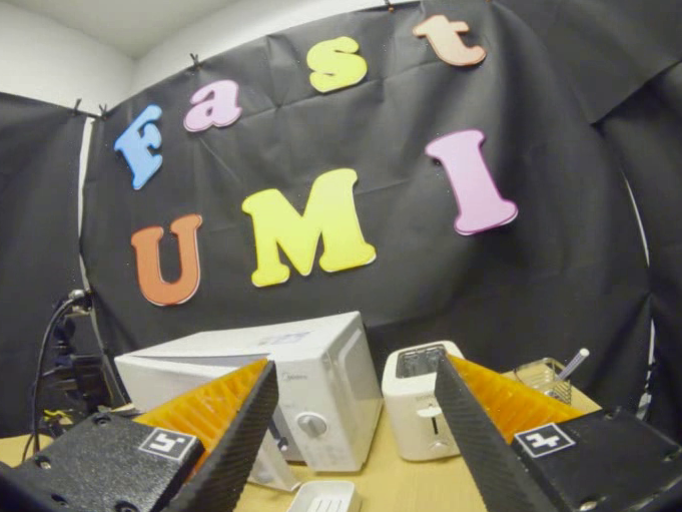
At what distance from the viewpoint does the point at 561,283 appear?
0.698 m

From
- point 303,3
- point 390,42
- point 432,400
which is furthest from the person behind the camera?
point 303,3

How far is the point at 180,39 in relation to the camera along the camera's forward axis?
156.6 centimetres

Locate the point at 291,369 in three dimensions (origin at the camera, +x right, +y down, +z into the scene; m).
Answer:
(-0.064, 0.169, 0.398)

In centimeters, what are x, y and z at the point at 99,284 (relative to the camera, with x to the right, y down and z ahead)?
(-99.1, 15.1, 106.1)

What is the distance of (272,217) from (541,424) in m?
0.910

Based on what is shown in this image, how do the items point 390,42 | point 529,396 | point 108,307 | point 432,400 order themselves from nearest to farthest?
point 529,396
point 432,400
point 390,42
point 108,307

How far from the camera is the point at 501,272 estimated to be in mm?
751

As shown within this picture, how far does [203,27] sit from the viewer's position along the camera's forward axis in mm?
1511

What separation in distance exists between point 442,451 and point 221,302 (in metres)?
0.771

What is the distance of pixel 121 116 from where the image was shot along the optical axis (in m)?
1.112

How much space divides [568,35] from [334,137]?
0.826 m

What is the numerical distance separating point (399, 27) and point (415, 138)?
54.5 centimetres

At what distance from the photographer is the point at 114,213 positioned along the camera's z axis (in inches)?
41.88

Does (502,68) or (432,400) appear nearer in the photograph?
(432,400)

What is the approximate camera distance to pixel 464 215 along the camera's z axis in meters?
0.779

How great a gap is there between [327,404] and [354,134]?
0.803m

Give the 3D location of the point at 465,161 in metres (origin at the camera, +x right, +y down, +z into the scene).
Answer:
(0.332, -0.280, 0.783)

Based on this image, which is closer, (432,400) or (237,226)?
(432,400)

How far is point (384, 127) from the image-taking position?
86.4cm

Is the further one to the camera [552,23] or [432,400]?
[552,23]

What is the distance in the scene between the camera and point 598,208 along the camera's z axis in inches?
25.65

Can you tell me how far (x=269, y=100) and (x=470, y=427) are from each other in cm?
113.4
